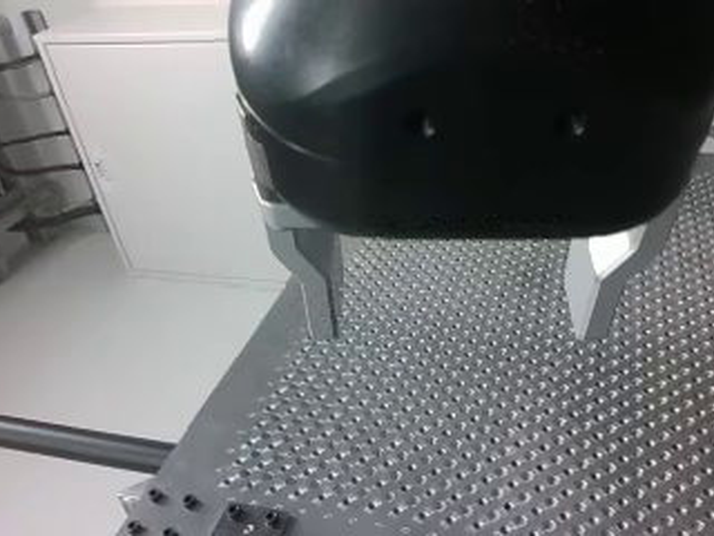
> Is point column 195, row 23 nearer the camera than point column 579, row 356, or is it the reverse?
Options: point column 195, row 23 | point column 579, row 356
point column 579, row 356
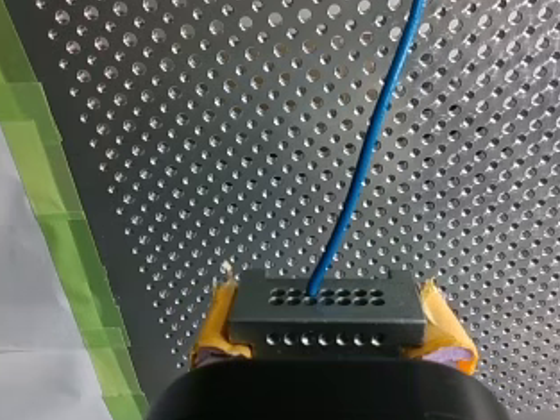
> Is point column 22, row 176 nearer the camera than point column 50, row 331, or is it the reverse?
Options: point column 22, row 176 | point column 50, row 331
point column 22, row 176
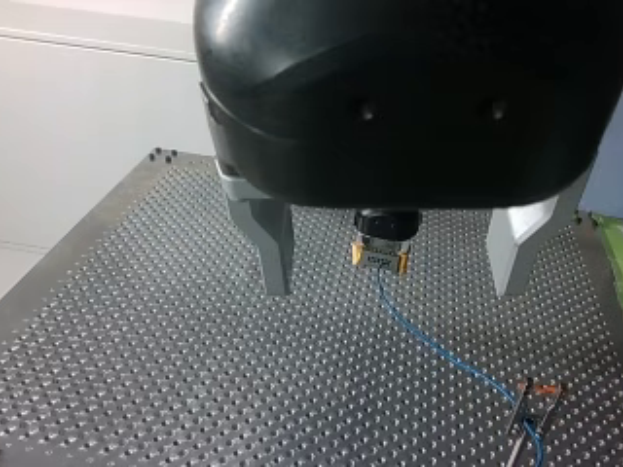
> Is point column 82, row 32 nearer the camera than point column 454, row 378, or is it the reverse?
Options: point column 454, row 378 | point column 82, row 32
point column 454, row 378
